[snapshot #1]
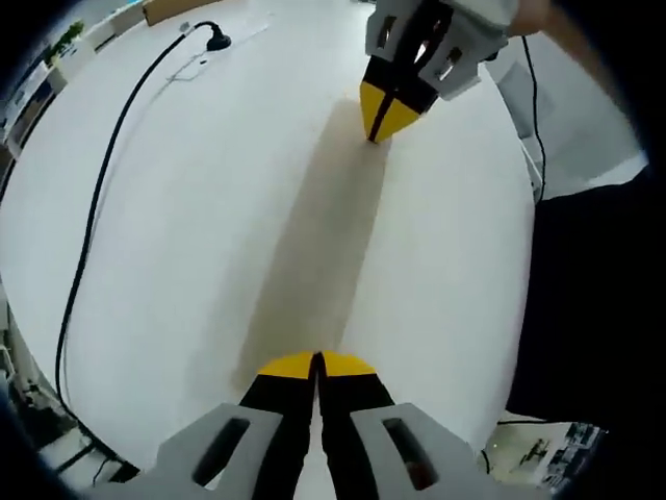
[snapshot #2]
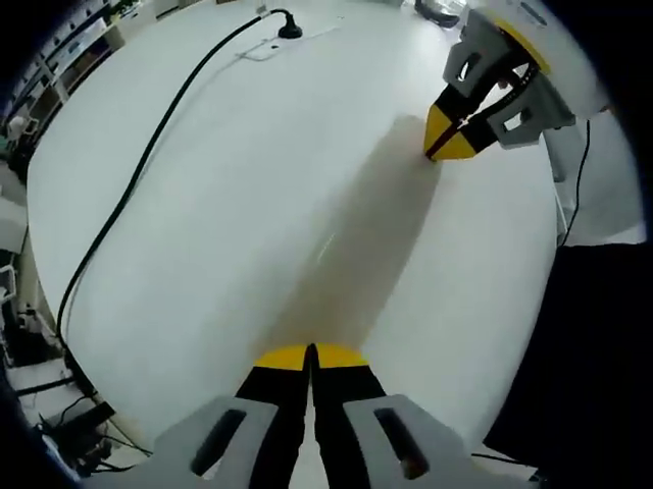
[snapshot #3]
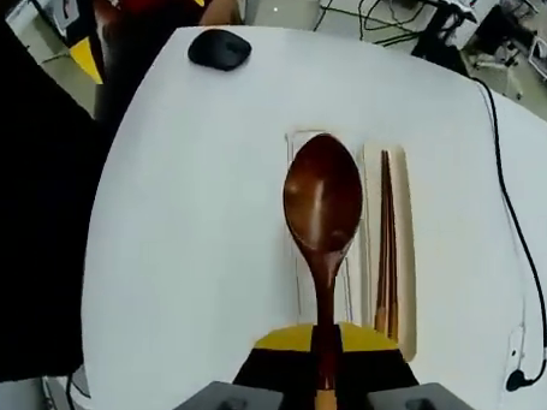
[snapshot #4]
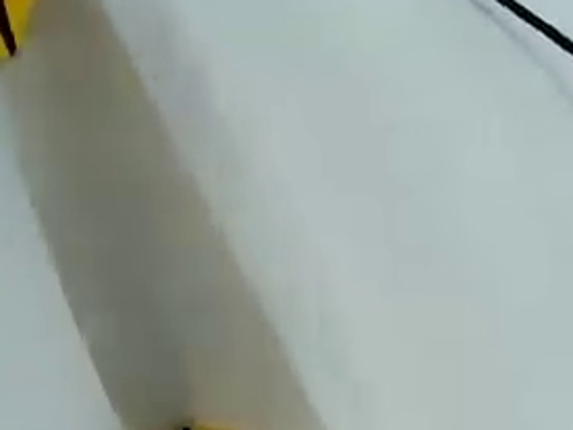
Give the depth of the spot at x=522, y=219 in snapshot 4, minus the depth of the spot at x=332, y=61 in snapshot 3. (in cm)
-14.3 cm
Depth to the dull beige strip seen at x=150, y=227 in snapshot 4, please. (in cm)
15.9 cm
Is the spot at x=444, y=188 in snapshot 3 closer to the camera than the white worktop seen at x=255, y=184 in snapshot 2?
no
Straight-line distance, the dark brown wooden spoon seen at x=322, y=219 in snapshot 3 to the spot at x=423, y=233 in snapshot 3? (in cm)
19.2 cm
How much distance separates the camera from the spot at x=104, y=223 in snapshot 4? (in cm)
15.8 cm
